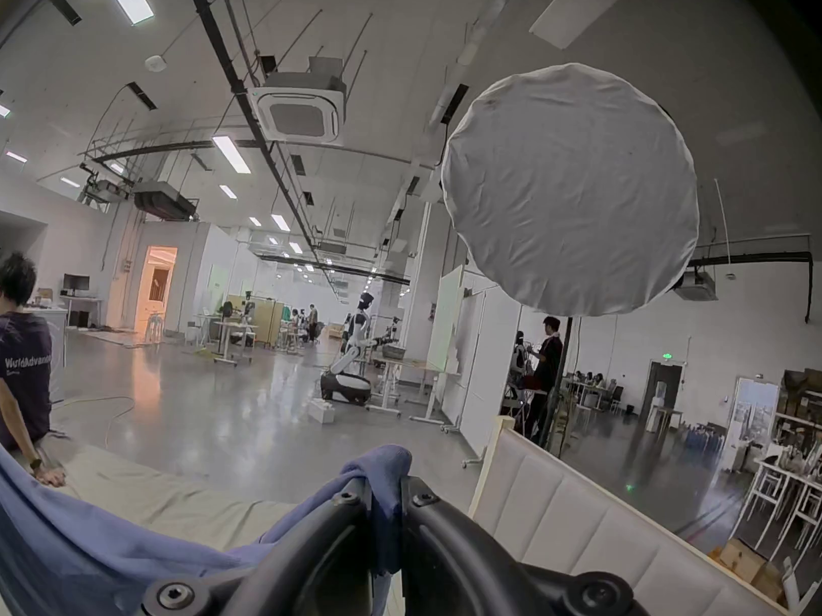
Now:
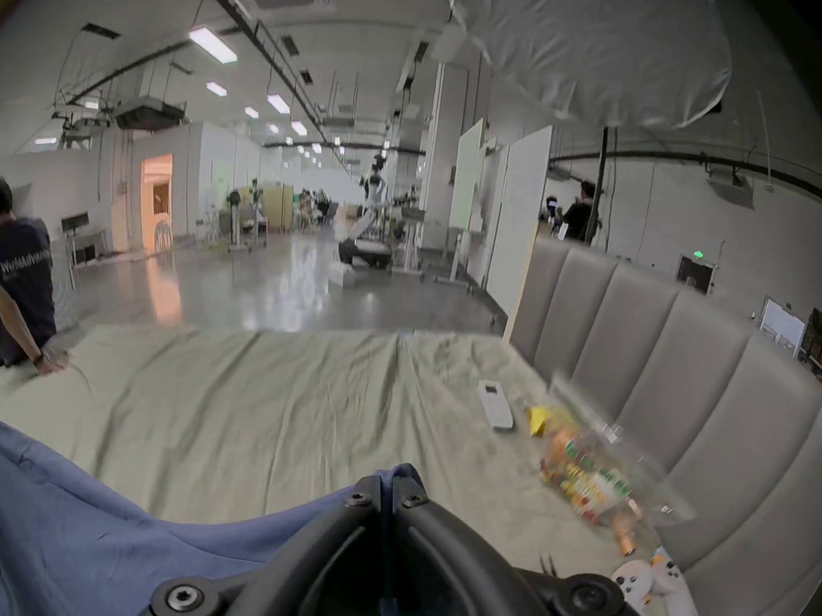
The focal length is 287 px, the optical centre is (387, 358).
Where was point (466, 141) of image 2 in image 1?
[447, 282]
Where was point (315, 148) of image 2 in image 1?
[307, 267]
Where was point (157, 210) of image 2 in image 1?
[153, 296]
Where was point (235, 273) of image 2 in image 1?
[217, 385]
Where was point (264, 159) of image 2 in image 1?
[260, 269]
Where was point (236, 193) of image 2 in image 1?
[229, 304]
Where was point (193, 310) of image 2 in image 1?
[176, 423]
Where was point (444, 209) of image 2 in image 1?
[423, 346]
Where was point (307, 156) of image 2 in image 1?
[299, 271]
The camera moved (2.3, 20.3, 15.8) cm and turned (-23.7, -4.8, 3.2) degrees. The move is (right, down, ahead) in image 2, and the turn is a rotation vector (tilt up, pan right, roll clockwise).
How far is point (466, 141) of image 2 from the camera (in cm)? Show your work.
Match in image 1: (447, 282)
Lens distortion: too large to triangulate
Estimated depth ≈ 313.5 cm
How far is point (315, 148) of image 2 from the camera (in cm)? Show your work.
Match in image 1: (307, 267)
Lens distortion: too large to triangulate
Estimated depth ≈ 534.9 cm
